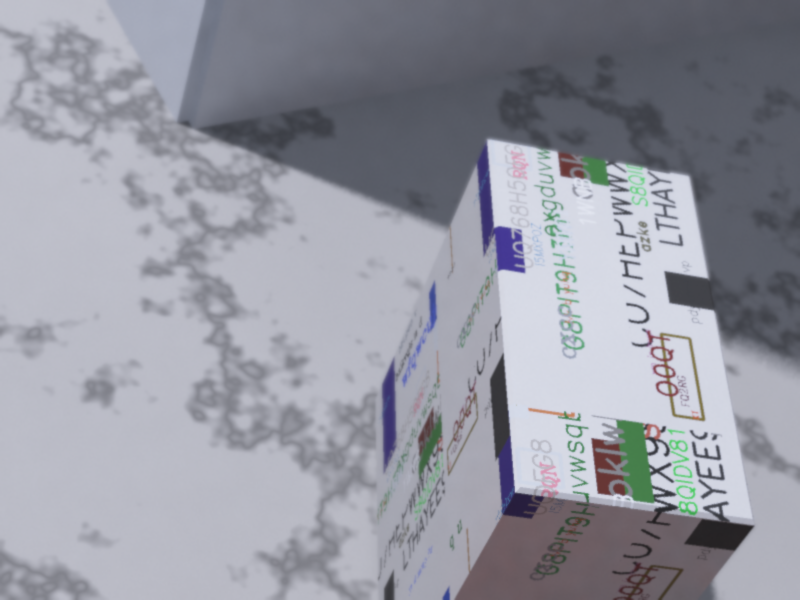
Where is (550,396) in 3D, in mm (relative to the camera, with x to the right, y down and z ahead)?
(29, 18, 321)

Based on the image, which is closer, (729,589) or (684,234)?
(684,234)

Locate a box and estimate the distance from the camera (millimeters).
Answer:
(561,396), 322 millimeters

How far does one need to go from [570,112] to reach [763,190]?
66 millimetres

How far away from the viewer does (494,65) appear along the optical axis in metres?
0.53

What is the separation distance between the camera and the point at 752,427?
465 millimetres

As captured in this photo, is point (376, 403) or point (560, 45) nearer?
point (376, 403)

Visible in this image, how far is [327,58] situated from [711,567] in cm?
21.7

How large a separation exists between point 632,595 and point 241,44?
0.667 ft

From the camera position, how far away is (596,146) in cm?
52.4

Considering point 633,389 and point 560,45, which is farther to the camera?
point 560,45

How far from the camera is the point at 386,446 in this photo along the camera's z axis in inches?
16.27

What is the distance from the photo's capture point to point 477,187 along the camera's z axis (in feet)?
1.20

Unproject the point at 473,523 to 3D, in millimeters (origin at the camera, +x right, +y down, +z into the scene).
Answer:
(14, 44, 328)

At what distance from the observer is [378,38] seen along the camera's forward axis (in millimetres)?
490

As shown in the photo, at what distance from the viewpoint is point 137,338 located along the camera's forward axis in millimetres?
428

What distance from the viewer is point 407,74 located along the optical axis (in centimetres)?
51.1

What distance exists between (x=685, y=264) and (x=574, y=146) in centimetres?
17.1
